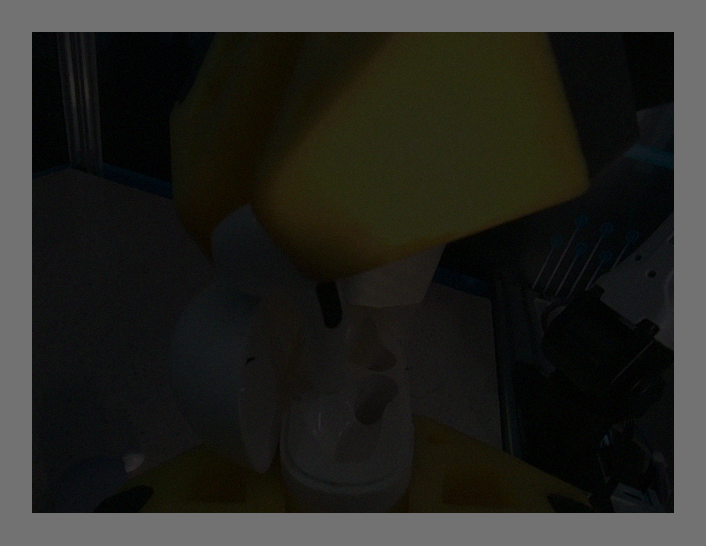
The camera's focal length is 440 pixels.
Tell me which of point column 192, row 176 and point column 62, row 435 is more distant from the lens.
point column 62, row 435
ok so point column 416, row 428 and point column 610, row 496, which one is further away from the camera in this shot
point column 610, row 496
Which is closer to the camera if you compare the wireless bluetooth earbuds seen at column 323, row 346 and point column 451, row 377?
wireless bluetooth earbuds seen at column 323, row 346
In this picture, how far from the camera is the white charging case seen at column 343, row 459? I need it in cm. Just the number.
6.0
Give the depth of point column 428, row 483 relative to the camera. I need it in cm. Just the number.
6.2
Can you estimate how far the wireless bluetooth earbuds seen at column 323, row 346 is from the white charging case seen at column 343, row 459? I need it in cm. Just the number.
1.6
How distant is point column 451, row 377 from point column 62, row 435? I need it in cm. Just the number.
35.6
